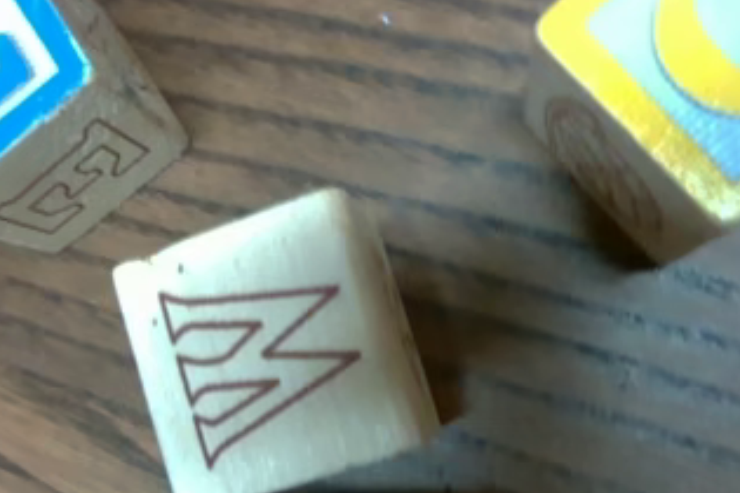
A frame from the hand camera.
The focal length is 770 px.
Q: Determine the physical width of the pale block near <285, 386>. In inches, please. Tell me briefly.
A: The real-world width of the pale block near <285, 386> is close to 1.2 in.
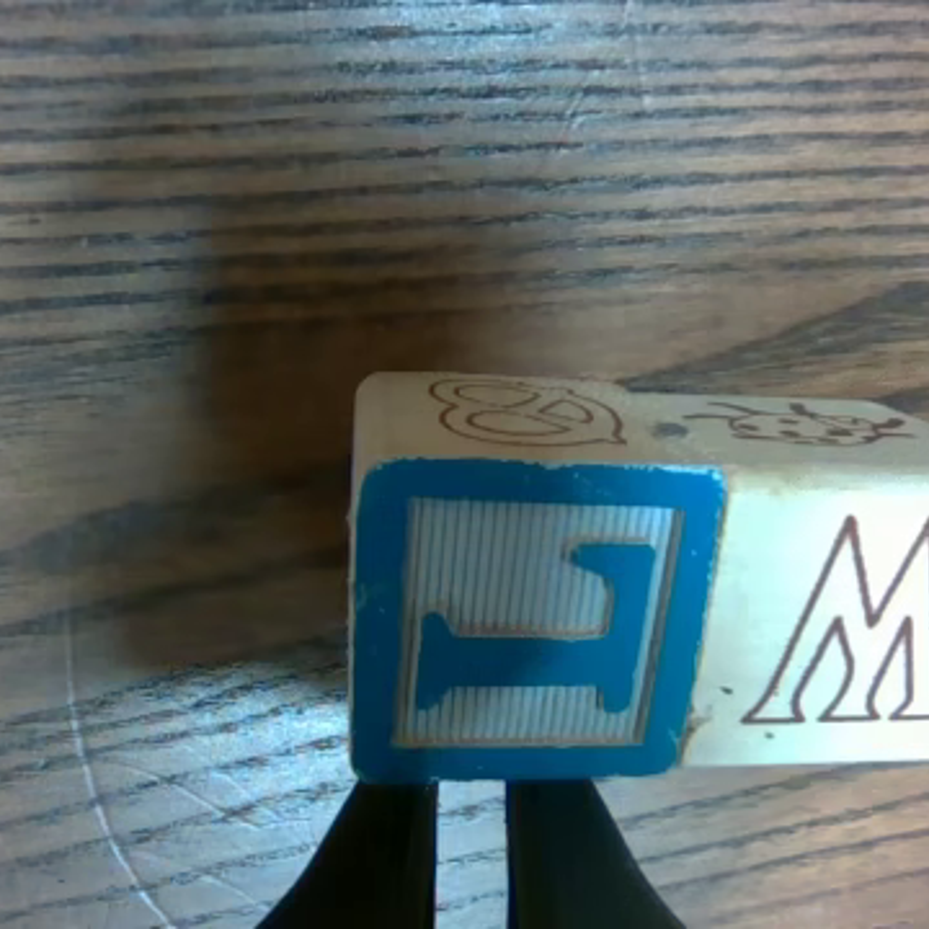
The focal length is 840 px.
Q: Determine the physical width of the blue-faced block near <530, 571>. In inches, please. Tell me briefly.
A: The real-world width of the blue-faced block near <530, 571> is close to 1.1 in.
